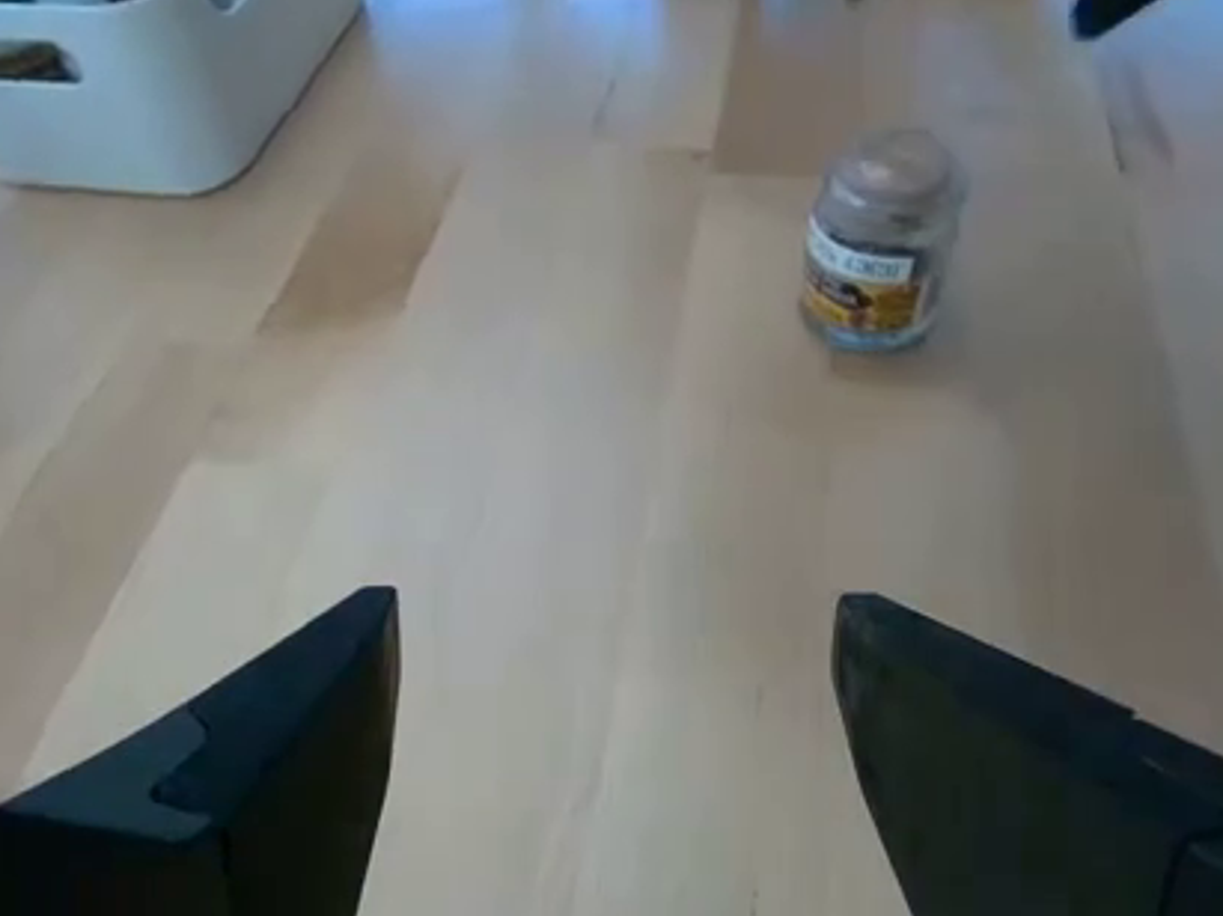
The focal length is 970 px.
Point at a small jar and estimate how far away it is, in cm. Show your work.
Position in the image: (885, 221)
Edge pixels: (861, 349), (900, 130)
Apparent size = sqrt((900 - 861)^2 + (349 - 130)^2) = 222 px
True size ≈ 6.2 cm
Depth = focal length * true size / apparent size = 970 * 6.2 / 222 = 27.1 cm
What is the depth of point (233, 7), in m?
0.363
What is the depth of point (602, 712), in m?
0.231
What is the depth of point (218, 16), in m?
0.350
